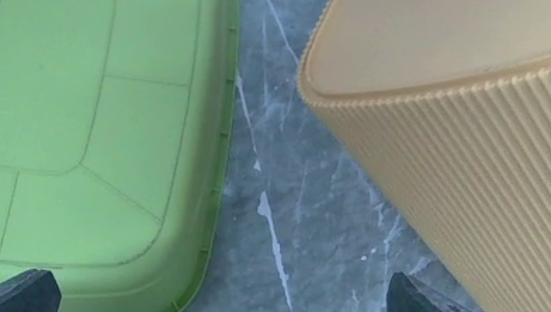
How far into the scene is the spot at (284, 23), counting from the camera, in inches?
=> 22.7
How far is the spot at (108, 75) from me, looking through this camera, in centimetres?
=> 44.5
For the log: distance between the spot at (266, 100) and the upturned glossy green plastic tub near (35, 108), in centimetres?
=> 20.0
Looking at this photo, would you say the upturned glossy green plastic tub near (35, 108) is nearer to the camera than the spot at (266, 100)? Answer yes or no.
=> yes
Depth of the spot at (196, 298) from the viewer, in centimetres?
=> 47.0
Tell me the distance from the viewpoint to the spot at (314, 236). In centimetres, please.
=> 50.2
